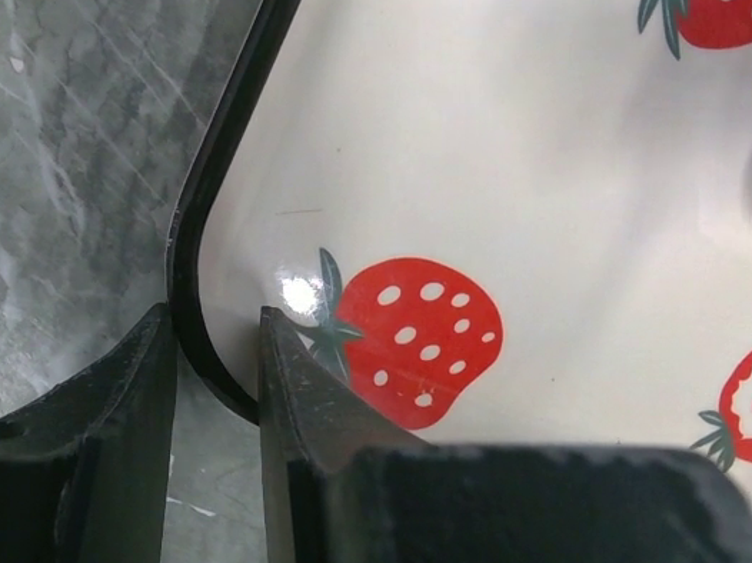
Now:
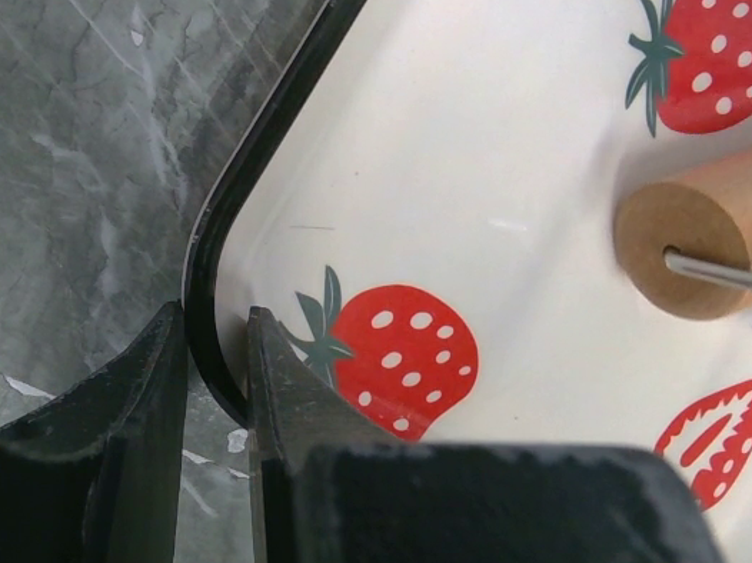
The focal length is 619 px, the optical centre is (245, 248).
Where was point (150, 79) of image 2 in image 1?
[35, 105]
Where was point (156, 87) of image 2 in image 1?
[42, 113]
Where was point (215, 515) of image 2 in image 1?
hidden
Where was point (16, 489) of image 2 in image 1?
on the gripper
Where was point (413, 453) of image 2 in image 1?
on the gripper
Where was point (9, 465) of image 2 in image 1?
on the gripper
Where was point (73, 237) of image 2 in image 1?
out of view
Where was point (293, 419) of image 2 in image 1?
on the gripper
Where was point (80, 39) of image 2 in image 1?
out of view
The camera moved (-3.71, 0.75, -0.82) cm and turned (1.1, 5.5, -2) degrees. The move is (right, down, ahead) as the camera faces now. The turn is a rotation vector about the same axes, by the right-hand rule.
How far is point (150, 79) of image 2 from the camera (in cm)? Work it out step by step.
Match in image 1: (35, 105)
Lens distortion: small
With the camera's turn undone = (35, 105) rotated by (-1.1, -5.5, 2) degrees = (-27, 104)
Shift in x = -27 − 150 = -177 px
Pixels from centre = -27 − 245 = -272 px
Depth = (focal length × move right − pixels from centre × move ahead) / shift = (619 × (-3.71) − (-272) × (-0.82)) / (-177) = (-2296.49 − 223.04) / (-177) = -2519.53 / (-177) = 14.2 cm
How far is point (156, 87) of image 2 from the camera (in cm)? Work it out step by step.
Match in image 1: (42, 113)
Lens distortion: small
With the camera's turn undone = (42, 113) rotated by (-1.1, -5.5, 2) degrees = (-20, 112)
Shift in x = -20 − 156 = -176 px
Pixels from centre = -20 − 245 = -265 px
Depth = (focal length × move right − pixels from centre × move ahead) / shift = (619 × (-3.71) − (-265) × (-0.82)) / (-176) = (-2296.49 − 217.3) / (-176) = -2513.79 / (-176) = 14.3 cm
